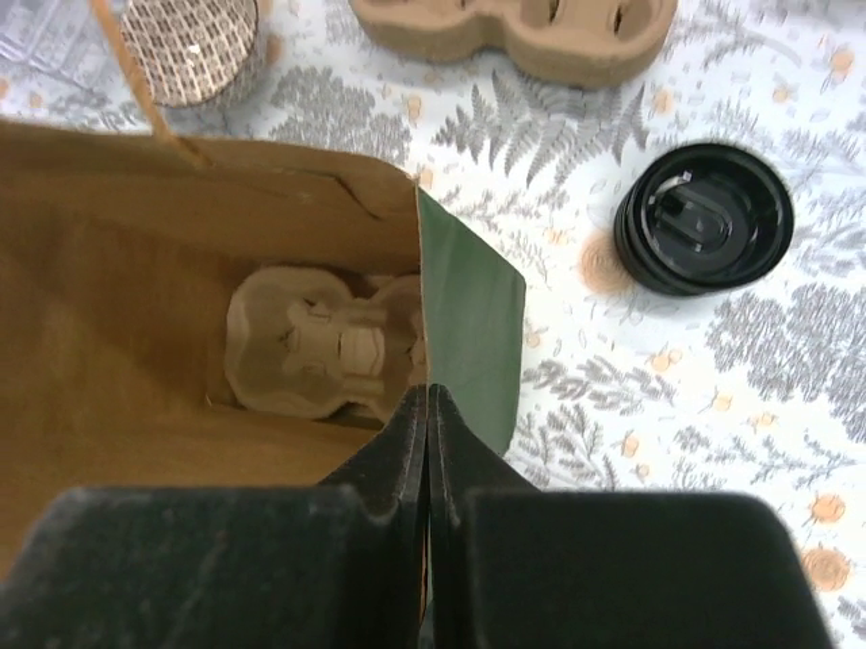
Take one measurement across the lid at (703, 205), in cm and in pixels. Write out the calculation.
Physical size: about 8.7 cm
Edges: (703, 145), (703, 292)
Size in the image = 292 - 145 = 147 px
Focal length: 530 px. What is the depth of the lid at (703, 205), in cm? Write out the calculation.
Depth = focal length * physical size / size in the image = 530 * 8.7 / 147 = 31.4 cm
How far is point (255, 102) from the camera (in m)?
0.44
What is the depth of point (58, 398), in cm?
22.7
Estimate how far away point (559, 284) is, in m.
0.39
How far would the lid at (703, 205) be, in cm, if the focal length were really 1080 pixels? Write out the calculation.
Depth = focal length * physical size / size in the image = 1080 * 8.7 / 147 = 63.9 cm
